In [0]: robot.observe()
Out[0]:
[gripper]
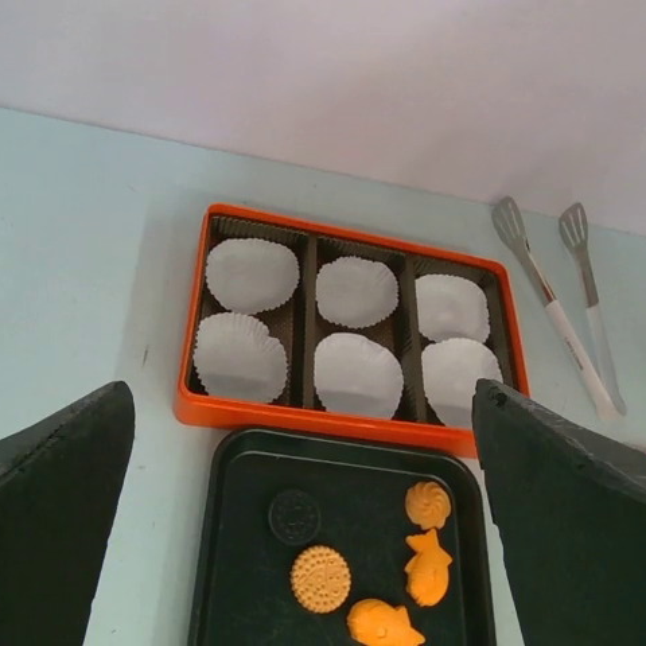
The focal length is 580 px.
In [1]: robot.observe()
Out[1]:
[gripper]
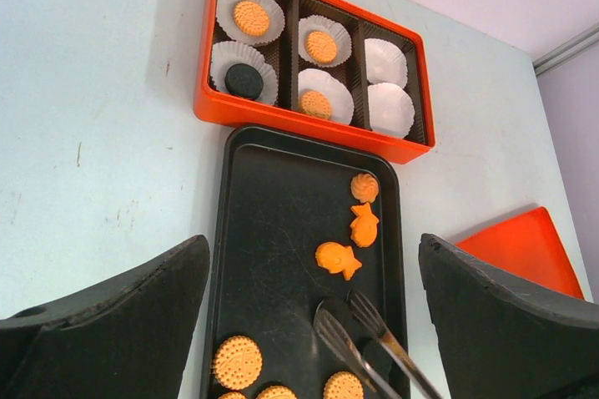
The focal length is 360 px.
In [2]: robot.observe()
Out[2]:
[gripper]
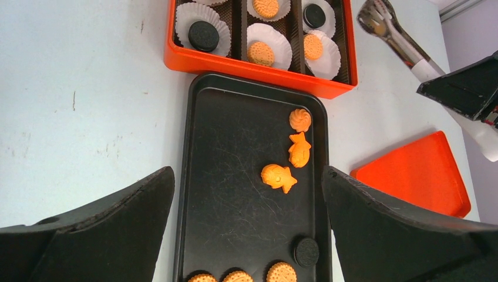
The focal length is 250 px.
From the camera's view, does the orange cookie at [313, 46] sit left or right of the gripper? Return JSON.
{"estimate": "right"}
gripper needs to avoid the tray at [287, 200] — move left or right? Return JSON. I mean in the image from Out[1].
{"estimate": "right"}
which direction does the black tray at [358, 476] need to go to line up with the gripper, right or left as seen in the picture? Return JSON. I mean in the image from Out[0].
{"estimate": "left"}
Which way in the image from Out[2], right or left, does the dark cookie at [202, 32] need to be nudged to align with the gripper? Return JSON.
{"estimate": "right"}
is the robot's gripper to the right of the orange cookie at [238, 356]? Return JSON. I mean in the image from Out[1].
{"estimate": true}
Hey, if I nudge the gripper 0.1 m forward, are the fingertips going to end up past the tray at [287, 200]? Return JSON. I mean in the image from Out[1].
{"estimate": false}
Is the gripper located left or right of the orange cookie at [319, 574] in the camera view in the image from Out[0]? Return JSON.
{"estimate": "left"}
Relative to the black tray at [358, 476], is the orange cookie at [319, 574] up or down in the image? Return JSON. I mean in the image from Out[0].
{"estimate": "down"}
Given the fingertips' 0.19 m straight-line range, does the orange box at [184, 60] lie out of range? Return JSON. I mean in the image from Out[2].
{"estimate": true}
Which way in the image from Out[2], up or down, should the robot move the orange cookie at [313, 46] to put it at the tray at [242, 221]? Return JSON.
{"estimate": "down"}
